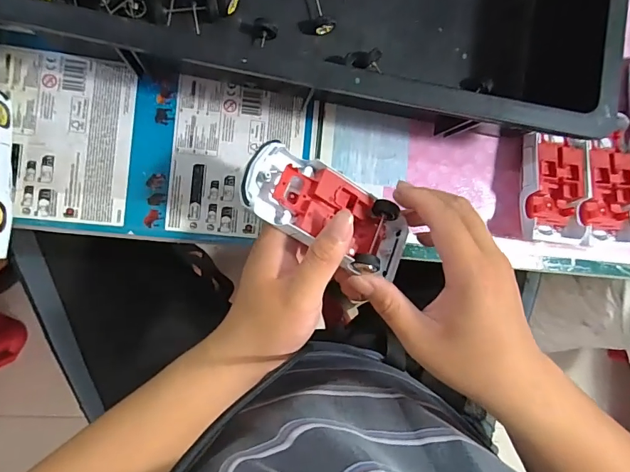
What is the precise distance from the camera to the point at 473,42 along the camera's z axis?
15.11 inches

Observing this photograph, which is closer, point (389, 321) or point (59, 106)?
point (389, 321)

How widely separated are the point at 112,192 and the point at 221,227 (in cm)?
9.2

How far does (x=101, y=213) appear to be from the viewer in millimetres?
337

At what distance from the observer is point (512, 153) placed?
15.42 inches

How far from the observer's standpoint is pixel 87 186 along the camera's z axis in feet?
1.10

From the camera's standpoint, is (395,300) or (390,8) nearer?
(395,300)

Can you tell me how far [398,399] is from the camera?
0.33 m

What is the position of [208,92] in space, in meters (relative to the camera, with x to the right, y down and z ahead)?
(-0.090, -0.121, 0.352)

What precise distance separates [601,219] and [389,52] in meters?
0.25

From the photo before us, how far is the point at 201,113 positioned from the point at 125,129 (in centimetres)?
6.3

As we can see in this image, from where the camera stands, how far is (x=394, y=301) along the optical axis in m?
0.28

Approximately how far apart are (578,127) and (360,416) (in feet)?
0.88

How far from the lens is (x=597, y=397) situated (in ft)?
4.11

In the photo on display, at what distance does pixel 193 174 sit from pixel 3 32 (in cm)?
18.5

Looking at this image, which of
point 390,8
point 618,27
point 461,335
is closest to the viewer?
point 461,335

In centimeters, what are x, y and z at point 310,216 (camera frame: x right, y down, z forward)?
(-0.3, -1.3, 27.5)

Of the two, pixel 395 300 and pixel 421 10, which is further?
pixel 421 10

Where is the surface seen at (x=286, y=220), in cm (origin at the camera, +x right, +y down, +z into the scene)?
(-1.9, -1.1, 28.0)

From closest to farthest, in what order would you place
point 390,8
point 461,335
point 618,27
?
1. point 461,335
2. point 618,27
3. point 390,8

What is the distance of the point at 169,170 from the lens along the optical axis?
0.35 metres

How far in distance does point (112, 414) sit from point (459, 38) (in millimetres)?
422

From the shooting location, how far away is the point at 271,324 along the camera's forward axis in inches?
10.27
